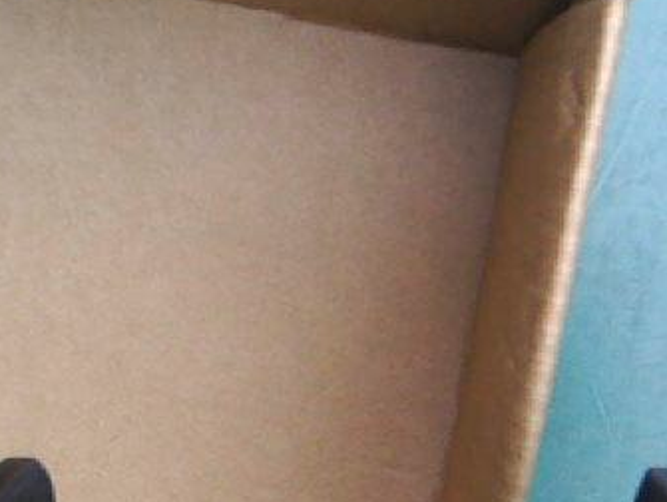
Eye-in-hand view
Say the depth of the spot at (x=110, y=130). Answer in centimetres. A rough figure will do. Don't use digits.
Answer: twenty-six centimetres
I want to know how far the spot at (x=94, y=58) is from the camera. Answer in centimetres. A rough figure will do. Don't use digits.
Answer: twenty-six centimetres
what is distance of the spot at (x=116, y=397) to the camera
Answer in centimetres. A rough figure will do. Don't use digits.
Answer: twenty-seven centimetres
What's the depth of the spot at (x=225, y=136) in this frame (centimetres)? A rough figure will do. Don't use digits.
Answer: twenty-six centimetres
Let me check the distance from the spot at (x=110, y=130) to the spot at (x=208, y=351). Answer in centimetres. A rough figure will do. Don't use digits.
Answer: six centimetres
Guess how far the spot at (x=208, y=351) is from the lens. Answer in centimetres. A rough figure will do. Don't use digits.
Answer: twenty-six centimetres
